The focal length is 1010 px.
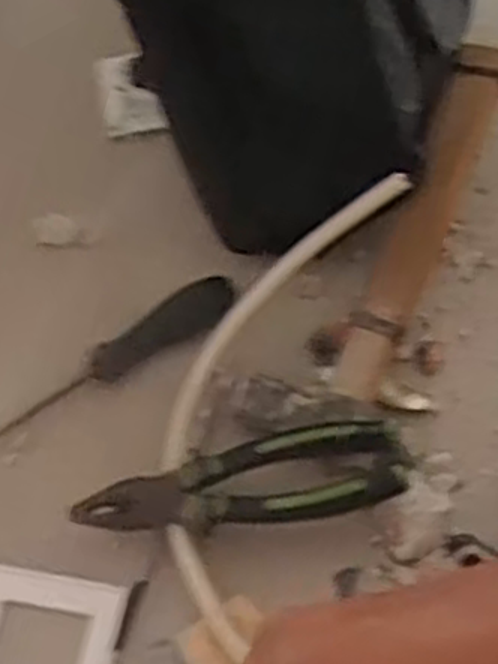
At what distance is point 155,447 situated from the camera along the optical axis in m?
0.666

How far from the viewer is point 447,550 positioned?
0.596 m

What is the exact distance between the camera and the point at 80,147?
2.674 feet

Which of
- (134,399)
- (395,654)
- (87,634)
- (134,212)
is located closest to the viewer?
(395,654)

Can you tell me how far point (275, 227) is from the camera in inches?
26.71

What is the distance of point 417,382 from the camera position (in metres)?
0.655

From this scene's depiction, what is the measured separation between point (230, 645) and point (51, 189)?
1.412ft

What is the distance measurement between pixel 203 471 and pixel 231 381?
77 millimetres

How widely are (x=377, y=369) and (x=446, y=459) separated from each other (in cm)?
6.8

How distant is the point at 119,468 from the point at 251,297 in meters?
0.140

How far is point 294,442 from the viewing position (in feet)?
1.946

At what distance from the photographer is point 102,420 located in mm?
666

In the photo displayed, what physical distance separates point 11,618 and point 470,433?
29.5cm

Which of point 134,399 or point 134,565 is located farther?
point 134,399

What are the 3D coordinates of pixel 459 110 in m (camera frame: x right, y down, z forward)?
(0.146, -0.154, 0.692)

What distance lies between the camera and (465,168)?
72.1 centimetres

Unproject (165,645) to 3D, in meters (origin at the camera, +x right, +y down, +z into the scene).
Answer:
(-0.046, 0.173, 0.584)

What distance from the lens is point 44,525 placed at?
63.3cm

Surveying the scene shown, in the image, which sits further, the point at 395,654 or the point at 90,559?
the point at 90,559

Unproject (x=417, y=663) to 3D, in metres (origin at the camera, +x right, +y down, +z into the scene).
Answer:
(0.048, 0.094, 0.302)

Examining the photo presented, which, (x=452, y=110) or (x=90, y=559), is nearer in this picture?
(x=90, y=559)

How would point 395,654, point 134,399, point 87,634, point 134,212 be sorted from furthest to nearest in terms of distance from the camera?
point 134,212 > point 134,399 > point 87,634 > point 395,654
